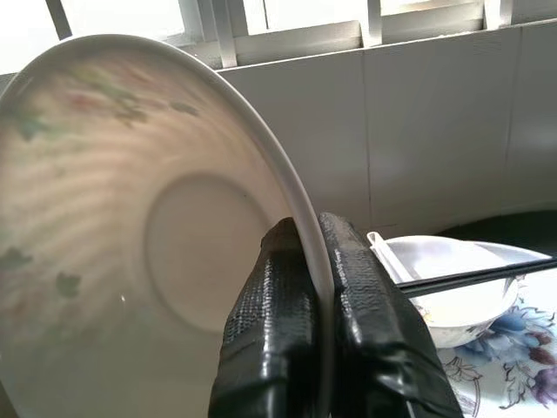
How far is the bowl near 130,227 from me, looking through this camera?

15.5 cm.

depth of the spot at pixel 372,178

45.5 cm.

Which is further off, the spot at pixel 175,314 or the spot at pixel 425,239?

The spot at pixel 425,239.

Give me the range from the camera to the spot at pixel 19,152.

12.7 cm.

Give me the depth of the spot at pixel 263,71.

39.6 cm.

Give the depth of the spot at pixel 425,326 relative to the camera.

6.1 cm.

